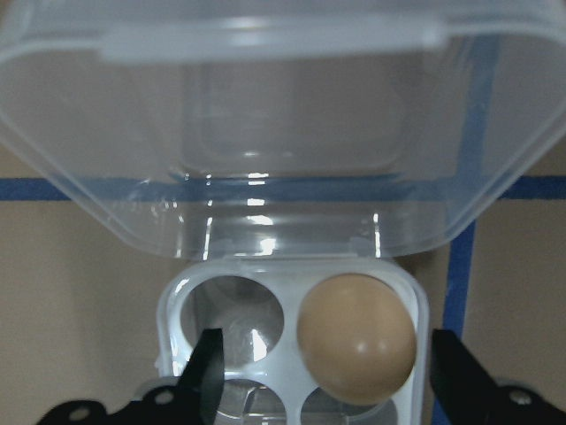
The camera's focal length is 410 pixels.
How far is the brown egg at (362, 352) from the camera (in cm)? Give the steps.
Physical span ≈ 4.3 cm
Opposite edges: (329, 279), (384, 400)
Span in the image = sqrt((384 - 329)^2 + (400 - 279)^2) = 133 px
Depth = focal length * physical span / span in the image = 410 * 4.3 / 133 = 13.3 cm
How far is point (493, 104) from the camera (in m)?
0.16
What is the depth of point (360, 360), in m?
0.13
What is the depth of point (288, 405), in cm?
17.0
